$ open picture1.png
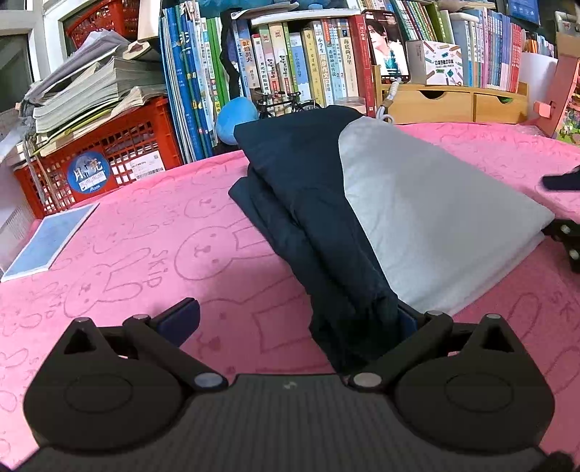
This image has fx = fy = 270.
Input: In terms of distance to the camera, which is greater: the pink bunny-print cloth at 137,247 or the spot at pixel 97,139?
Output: the spot at pixel 97,139
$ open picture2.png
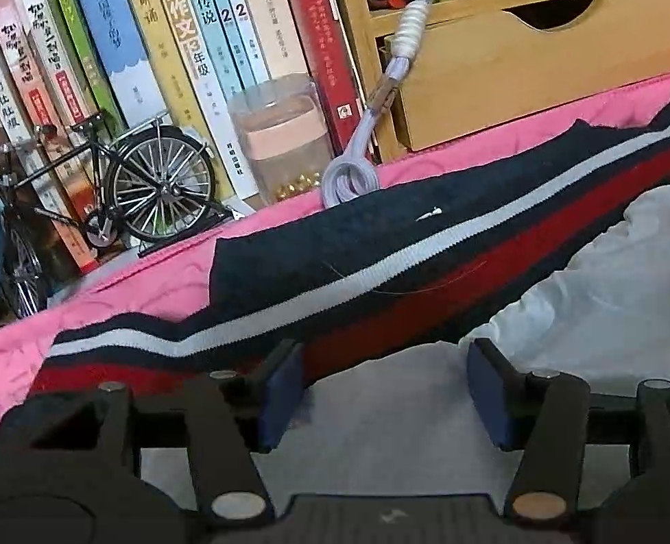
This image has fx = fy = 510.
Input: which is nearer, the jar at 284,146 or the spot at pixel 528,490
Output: the spot at pixel 528,490
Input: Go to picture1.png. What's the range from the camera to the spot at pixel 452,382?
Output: 5.1 centimeters
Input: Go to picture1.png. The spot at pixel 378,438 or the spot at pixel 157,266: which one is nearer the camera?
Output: the spot at pixel 378,438
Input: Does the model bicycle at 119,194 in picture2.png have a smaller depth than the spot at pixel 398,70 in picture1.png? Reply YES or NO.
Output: YES
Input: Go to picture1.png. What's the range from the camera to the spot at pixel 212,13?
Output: 32.6 centimeters
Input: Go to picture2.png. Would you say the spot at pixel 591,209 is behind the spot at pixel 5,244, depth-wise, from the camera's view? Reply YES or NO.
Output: NO
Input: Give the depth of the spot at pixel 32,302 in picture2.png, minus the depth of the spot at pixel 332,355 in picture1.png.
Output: 13.6 centimeters
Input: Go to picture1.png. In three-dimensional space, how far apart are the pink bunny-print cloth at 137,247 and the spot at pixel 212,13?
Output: 38.8 centimeters
